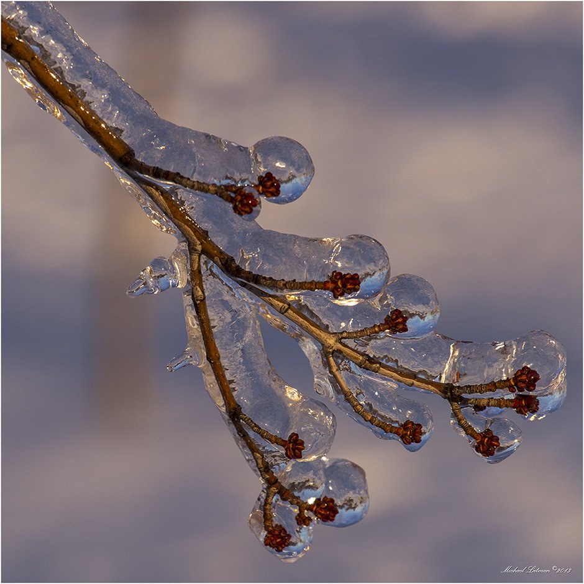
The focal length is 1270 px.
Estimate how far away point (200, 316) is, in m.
0.27
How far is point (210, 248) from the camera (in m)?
0.27
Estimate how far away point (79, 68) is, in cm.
25.8
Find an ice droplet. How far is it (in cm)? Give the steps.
Position in the image: (283, 166)
Edge pixels: (263, 139), (304, 191)
Apparent size = √((304 − 263)² + (191 − 139)²) = 66 px
True size ≈ 1.3 cm
Depth = focal length × true size / apparent size = 1270 × 1.3 / 66 = 25.0 cm
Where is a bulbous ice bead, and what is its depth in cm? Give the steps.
Position in the image: (346, 491)
Edge pixels: (339, 458), (352, 524)
Apparent size = √((352 − 339)² + (524 − 458)²) = 67 px
True size ≈ 1.5 cm
Depth = focal length × true size / apparent size = 1270 × 1.5 / 67 = 28.4 cm
